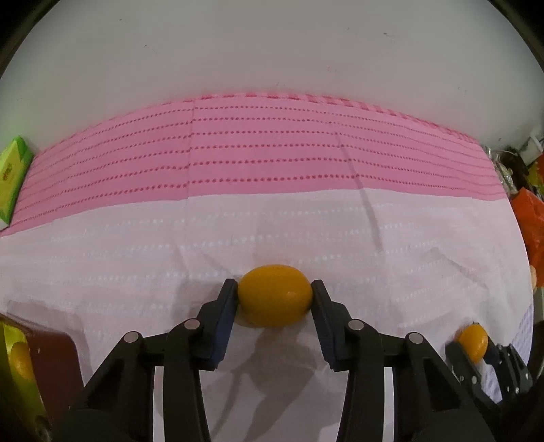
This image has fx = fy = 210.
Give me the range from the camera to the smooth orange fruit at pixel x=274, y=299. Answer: 9.5 centimeters.
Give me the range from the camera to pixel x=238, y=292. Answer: 10.4 centimeters.
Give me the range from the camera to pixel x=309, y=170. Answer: 16.1 centimeters.
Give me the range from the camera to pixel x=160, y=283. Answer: 11.3 centimeters.
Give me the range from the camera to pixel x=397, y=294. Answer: 12.3 centimeters.
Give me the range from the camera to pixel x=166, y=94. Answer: 18.3 centimeters.
